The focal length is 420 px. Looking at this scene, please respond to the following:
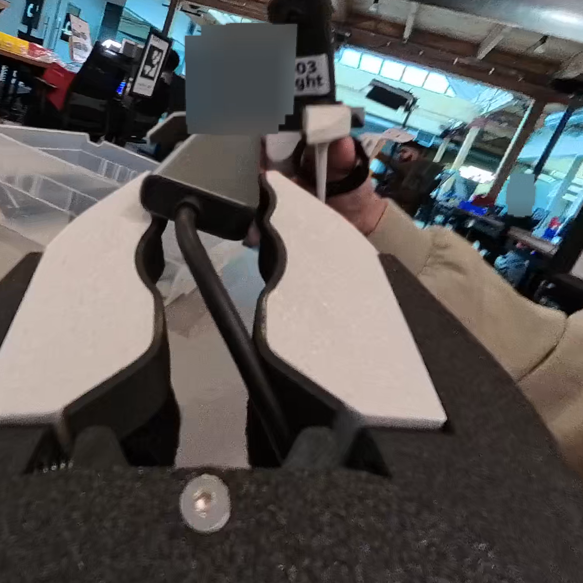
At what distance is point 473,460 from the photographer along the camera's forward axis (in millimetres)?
68

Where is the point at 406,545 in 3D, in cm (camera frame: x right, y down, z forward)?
(1.1, 2.6, 5.5)

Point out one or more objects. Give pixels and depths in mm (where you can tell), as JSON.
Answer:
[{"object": "grey USB hub", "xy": [213, 178], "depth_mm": 101}, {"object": "clear plastic tray", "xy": [46, 170]}]

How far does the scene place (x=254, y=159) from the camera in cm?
12.2

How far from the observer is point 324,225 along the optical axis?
0.104 metres

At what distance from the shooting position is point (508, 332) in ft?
1.355

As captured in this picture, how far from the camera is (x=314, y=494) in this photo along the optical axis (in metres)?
0.057

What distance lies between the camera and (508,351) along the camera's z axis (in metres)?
0.409

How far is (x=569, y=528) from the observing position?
0.064 meters

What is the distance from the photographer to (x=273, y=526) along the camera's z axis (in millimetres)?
54

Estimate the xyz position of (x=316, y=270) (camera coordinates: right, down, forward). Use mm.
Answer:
(4, -6, 92)
